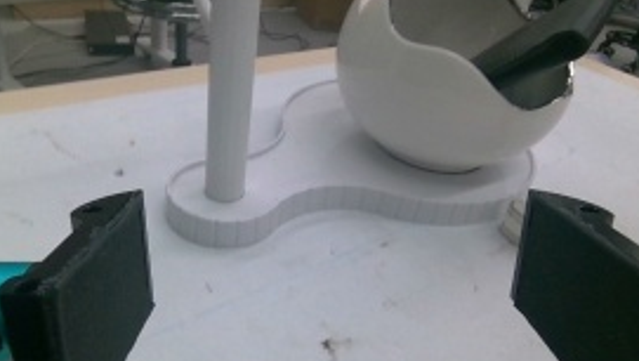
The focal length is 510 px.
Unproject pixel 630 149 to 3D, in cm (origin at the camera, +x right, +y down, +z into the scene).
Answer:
(24.6, -2.4, 42.2)

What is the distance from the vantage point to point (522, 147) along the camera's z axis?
28.4 centimetres

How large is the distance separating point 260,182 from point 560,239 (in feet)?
0.632

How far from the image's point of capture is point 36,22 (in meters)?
2.202

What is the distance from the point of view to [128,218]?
0.090m

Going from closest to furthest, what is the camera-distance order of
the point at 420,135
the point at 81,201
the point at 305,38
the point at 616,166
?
the point at 81,201, the point at 420,135, the point at 616,166, the point at 305,38

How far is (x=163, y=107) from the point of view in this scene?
35.2 centimetres

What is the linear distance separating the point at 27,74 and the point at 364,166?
186.6cm

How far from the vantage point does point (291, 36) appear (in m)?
2.515

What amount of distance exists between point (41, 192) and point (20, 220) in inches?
0.96

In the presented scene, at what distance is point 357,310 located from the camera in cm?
22.1

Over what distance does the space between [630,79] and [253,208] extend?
574 mm

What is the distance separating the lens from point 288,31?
2553 millimetres

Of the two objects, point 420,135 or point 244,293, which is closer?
point 244,293

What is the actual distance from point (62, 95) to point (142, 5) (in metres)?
0.764

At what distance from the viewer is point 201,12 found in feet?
0.765

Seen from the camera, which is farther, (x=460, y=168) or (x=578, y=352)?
(x=460, y=168)

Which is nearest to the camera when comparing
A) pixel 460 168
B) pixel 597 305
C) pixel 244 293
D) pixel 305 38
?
pixel 597 305

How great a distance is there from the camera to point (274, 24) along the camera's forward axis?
2.611 metres

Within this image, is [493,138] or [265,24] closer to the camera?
[493,138]

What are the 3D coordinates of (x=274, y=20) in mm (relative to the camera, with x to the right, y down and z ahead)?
(-235, -824, 2680)

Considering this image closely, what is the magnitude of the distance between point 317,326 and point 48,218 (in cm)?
13.9

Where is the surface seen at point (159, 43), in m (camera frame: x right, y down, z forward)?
(-0.621, -0.528, 1.973)
